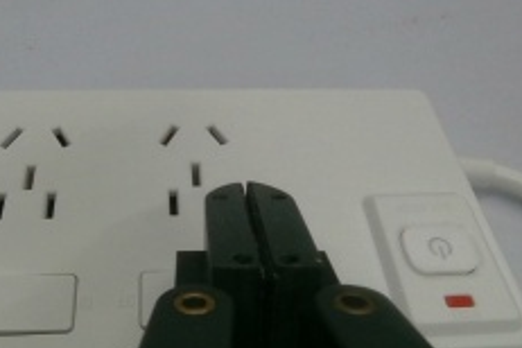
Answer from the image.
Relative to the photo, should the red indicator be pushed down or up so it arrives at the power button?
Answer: Up
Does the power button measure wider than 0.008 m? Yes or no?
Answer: Yes
